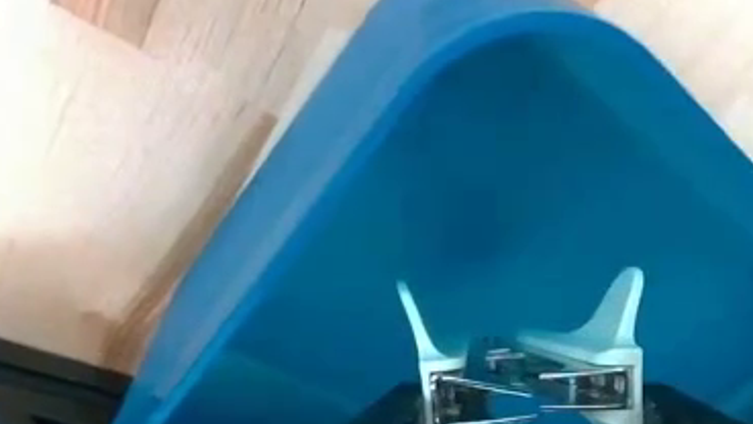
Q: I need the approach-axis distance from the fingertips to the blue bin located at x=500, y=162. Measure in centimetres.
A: approximately 5.9 cm
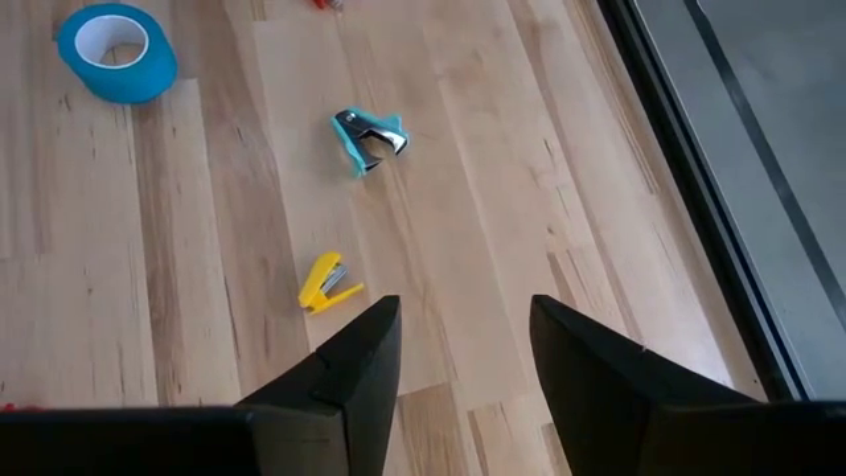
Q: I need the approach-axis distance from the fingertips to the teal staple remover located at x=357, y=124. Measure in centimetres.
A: approximately 22.2 cm
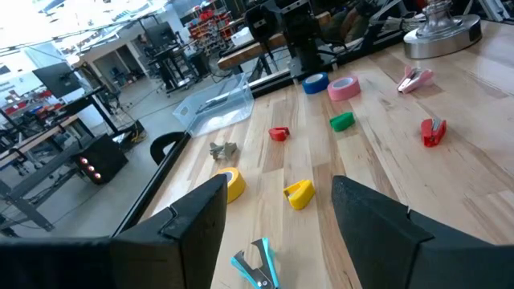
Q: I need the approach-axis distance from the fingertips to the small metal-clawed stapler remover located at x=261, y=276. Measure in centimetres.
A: approximately 9.8 cm
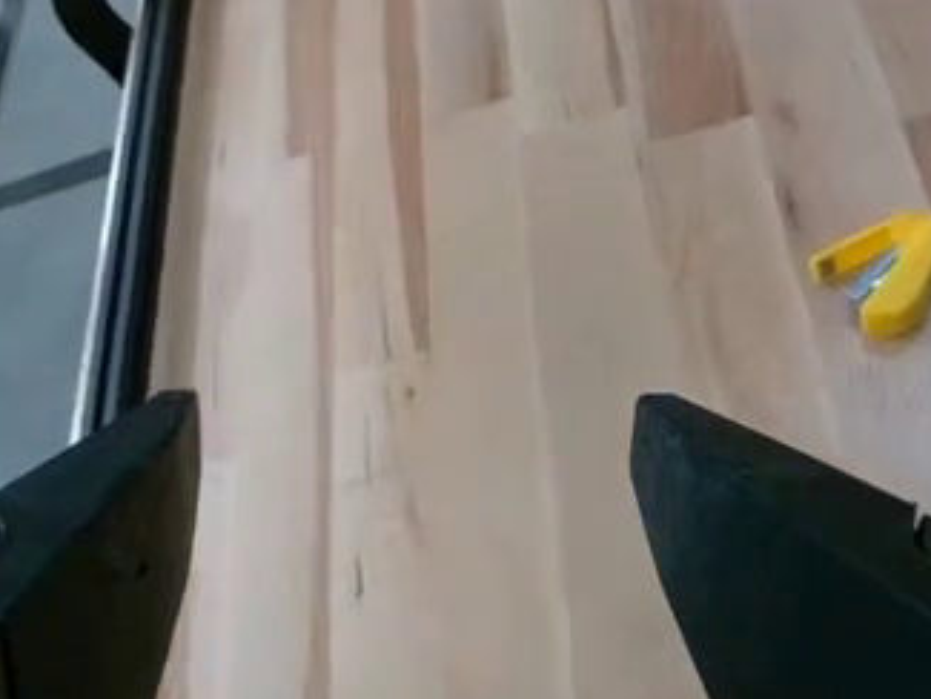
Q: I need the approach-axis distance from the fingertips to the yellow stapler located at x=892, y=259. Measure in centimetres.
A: approximately 18.0 cm
